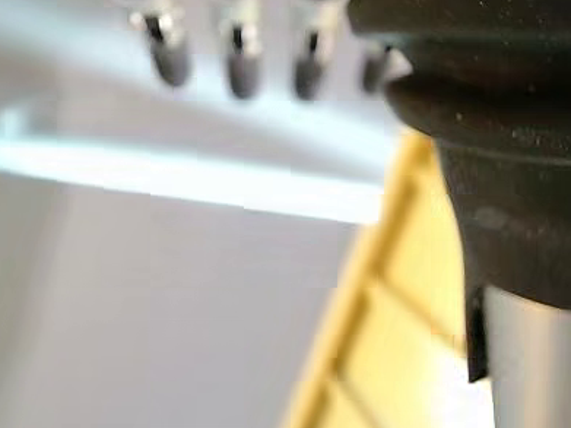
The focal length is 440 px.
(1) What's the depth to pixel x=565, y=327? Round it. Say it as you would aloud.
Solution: six centimetres
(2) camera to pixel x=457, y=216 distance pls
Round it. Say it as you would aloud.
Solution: eight centimetres
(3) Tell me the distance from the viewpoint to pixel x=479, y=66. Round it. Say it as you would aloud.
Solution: six centimetres
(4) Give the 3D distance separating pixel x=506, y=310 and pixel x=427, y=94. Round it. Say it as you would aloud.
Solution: four centimetres
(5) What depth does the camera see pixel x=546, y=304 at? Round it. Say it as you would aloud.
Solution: seven centimetres
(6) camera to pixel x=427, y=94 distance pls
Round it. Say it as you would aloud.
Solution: seven centimetres
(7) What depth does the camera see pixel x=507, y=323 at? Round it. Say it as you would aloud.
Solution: seven centimetres
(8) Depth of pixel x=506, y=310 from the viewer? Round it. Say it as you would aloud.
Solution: seven centimetres
